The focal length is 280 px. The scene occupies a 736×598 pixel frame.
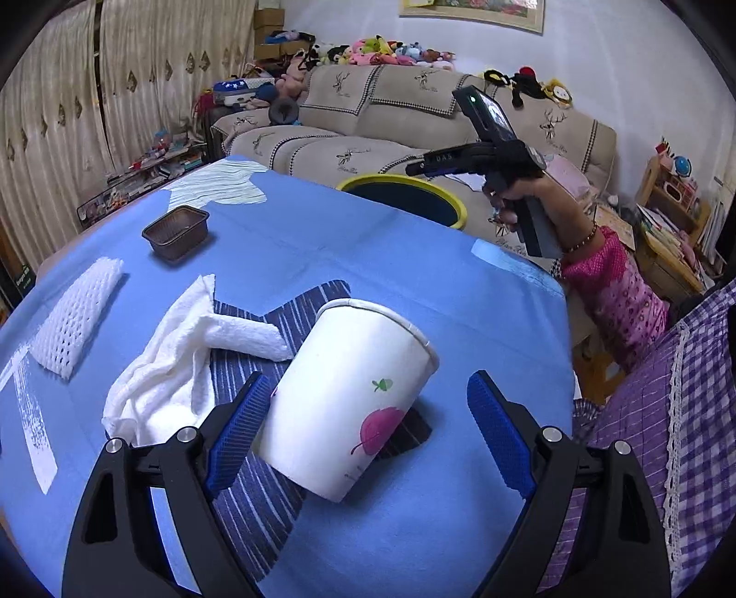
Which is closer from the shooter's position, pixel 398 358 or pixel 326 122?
pixel 398 358

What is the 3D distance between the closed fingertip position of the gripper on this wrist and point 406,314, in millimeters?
101

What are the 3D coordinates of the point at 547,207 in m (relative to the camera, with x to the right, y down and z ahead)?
(0.193, -0.103, 0.246)

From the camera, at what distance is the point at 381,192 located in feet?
1.79

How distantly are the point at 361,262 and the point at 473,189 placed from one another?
927 millimetres

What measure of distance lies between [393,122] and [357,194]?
4.257 feet

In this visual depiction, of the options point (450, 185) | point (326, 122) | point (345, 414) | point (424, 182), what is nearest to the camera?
point (345, 414)

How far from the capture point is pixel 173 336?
0.550 feet

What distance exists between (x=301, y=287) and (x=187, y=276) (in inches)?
4.62

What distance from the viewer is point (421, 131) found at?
1.38 metres

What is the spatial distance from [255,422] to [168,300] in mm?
185

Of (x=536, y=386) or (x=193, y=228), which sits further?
(x=193, y=228)

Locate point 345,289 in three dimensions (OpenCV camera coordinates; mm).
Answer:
(-18, -12, 235)

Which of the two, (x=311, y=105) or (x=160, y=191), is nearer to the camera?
(x=160, y=191)

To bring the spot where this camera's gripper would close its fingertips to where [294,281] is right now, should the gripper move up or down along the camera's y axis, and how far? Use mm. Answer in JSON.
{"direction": "up", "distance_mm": 54}

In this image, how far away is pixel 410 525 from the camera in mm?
117

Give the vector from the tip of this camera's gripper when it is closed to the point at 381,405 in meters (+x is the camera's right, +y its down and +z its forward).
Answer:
(0.006, 0.006, -0.023)

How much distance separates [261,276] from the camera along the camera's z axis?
238 millimetres

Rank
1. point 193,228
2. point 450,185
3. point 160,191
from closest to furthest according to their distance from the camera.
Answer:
1. point 193,228
2. point 160,191
3. point 450,185

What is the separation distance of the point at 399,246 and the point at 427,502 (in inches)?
9.13

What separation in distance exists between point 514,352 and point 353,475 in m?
0.16

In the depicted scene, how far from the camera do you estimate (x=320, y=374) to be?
109mm

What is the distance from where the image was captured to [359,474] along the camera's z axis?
0.11 metres

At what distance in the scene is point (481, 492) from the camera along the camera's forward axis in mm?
128

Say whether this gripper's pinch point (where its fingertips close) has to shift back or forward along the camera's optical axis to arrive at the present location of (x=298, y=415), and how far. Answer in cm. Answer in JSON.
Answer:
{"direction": "back", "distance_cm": 2.8}

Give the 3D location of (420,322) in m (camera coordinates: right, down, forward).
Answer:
(0.042, 0.015, 0.217)

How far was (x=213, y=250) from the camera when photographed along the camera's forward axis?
261 millimetres
